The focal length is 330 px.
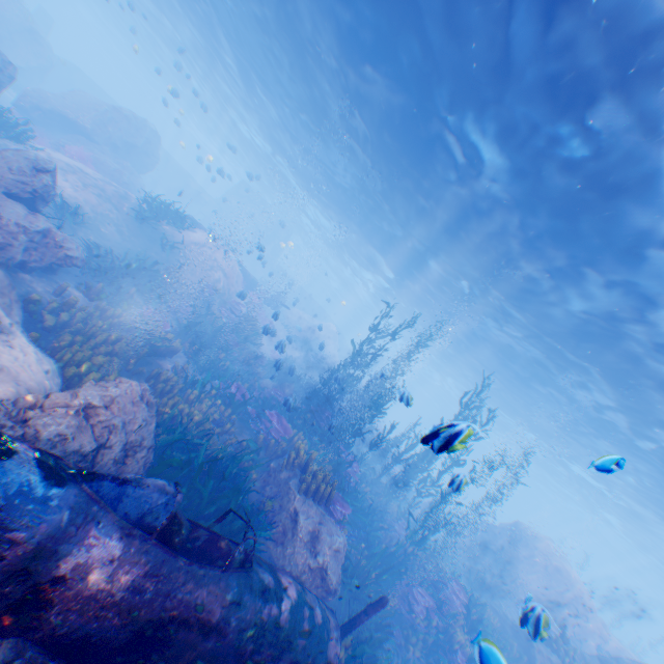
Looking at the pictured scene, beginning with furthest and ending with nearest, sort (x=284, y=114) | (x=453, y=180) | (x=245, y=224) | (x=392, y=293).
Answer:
(x=245, y=224)
(x=392, y=293)
(x=284, y=114)
(x=453, y=180)

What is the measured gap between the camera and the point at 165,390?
28.2ft

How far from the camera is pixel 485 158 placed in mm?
11828

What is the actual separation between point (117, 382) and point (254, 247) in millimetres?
40061

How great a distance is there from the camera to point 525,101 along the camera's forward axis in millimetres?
9180

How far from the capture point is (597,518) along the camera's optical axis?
40188 mm

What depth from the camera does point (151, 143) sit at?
89.1 ft

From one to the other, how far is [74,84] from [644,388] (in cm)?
5351

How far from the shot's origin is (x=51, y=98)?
1961cm

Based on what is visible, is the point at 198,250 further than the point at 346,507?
Yes

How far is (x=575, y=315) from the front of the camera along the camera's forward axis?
1451cm

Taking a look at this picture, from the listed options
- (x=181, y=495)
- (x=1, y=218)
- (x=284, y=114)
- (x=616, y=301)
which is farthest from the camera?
(x=284, y=114)

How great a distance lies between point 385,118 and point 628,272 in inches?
435

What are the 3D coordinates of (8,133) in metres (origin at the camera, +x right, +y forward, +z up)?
(-13.38, 13.74, 8.22)

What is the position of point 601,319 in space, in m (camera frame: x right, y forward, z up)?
(10.84, 13.37, 0.52)

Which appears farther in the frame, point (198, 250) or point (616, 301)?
point (198, 250)

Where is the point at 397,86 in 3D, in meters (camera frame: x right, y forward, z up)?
(2.49, 12.52, 9.26)

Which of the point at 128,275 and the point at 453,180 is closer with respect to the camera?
the point at 128,275

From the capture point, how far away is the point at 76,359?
6121mm

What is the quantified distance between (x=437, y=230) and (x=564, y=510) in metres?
59.5

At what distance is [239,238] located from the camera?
4188 cm

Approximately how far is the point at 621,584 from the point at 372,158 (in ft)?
314

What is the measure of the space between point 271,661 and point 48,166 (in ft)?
37.2
